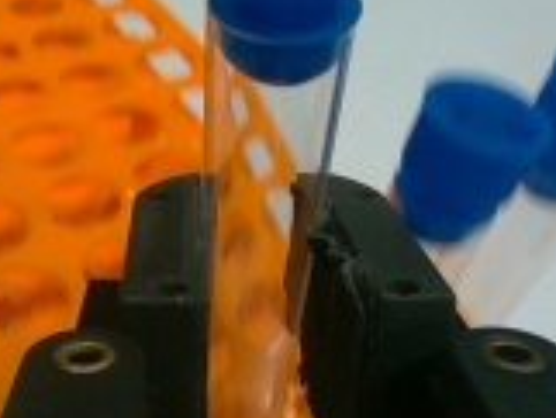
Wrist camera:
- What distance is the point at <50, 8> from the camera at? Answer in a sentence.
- It's about 0.237m away.
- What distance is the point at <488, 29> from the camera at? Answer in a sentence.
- It's about 0.372m away.
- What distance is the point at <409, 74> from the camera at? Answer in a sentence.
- It's about 0.329m away.
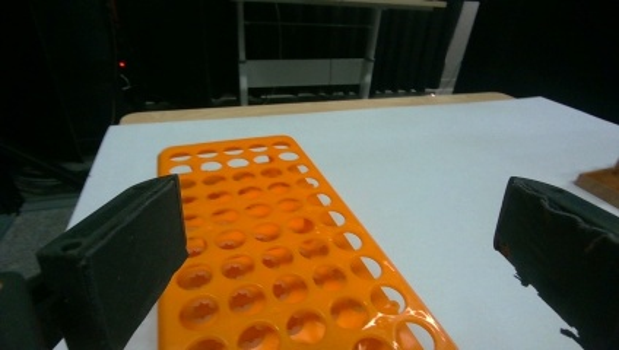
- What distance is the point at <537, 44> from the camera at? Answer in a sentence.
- It's about 1.154m away.
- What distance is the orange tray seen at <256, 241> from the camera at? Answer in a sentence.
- It's about 0.192m away.
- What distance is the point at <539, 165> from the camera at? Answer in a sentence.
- It's about 0.405m away.
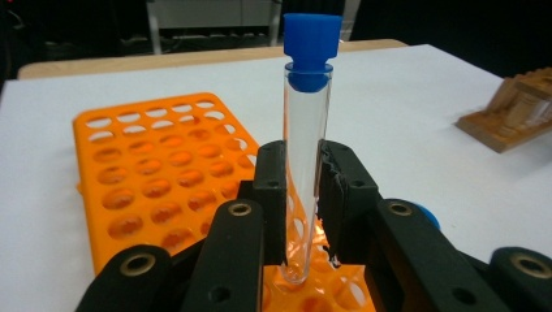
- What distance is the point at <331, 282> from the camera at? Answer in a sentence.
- It's about 0.151m away.
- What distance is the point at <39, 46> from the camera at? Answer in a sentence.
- It's about 1.542m away.
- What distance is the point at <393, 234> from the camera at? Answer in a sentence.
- It's about 0.062m away.
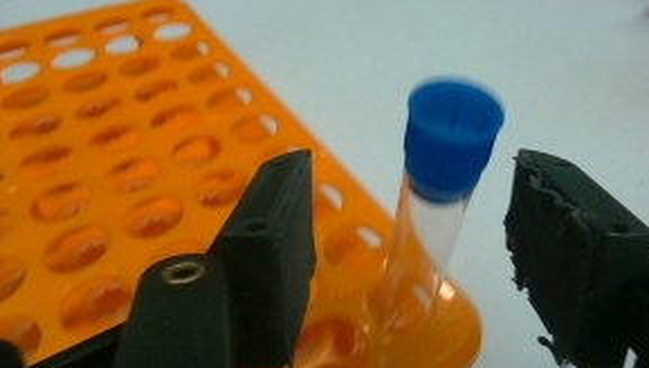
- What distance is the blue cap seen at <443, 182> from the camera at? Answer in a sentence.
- It's about 0.083m away.
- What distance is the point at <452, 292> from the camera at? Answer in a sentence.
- It's about 0.134m away.
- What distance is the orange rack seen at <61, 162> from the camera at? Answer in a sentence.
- It's about 0.179m away.
